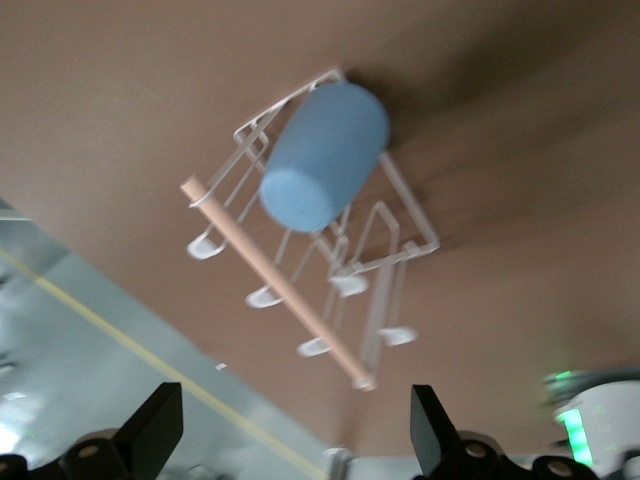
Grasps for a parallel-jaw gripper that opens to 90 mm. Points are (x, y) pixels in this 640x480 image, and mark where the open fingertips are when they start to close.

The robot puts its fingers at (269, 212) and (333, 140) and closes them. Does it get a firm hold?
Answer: No

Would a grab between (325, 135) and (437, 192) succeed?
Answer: No

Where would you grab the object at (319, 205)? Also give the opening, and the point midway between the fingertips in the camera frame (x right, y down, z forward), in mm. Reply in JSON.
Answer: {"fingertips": [[257, 152], [365, 203]], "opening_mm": 87, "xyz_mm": [-8, -48, 284]}

